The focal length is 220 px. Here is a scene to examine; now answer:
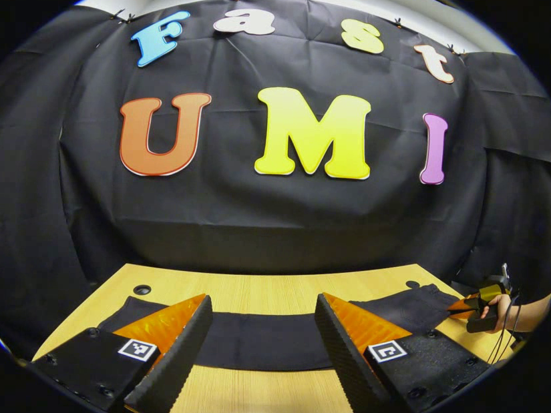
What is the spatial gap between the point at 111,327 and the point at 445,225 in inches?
43.92

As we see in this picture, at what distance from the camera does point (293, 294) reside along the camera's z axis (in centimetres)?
52.3

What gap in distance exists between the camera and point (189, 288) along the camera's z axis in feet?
1.668

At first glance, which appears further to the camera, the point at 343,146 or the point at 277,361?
the point at 343,146

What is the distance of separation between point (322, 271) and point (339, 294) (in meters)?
0.134

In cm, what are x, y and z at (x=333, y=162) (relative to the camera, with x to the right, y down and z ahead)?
(16.0, -13.9, 56.3)

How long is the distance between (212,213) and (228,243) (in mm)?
107

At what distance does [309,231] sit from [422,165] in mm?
468

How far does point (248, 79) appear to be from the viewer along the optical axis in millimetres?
502

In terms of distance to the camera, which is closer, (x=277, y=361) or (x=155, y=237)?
(x=277, y=361)

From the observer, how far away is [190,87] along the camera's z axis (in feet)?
1.624

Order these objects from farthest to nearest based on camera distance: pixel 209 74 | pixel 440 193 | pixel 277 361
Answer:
pixel 440 193
pixel 209 74
pixel 277 361

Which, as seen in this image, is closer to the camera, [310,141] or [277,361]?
[277,361]

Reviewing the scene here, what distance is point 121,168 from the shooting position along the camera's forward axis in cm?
51.8

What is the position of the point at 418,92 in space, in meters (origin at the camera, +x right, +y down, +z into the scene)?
(0.513, -0.469, 0.531)

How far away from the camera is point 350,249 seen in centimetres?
63.6

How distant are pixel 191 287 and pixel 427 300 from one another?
65.7cm

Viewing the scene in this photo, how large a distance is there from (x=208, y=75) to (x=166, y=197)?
42.7cm

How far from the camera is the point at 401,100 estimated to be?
1.765ft

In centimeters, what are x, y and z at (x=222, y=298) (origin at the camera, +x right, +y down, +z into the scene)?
(-13.4, 26.3, 48.1)

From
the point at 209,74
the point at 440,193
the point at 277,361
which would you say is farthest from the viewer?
the point at 440,193

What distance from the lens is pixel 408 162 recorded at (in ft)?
1.914

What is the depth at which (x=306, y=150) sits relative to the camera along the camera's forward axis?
0.550m
